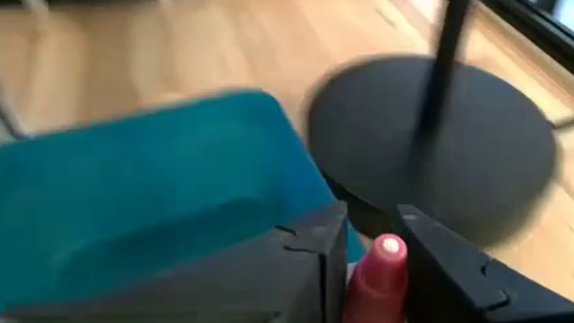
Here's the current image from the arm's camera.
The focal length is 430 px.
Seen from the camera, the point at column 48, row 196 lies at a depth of 19.2 cm.
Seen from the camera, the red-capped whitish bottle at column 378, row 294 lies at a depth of 8.3 cm.
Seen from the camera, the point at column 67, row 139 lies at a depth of 18.8 cm.
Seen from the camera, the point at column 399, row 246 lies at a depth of 8.5 cm.
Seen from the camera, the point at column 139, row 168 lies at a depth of 20.5 cm.
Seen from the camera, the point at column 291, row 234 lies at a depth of 8.7 cm.
